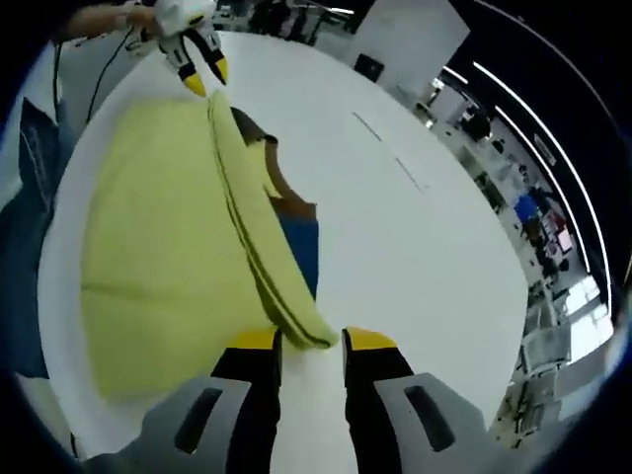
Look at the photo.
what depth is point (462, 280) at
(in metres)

That's 0.26 metres.

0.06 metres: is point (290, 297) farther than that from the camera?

yes

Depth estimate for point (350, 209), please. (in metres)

Close to 0.24 metres.

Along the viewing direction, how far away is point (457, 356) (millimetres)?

Depth: 184 millimetres.

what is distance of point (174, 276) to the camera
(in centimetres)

It's roughly 12 centimetres from the lens.

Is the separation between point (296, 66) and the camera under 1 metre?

yes

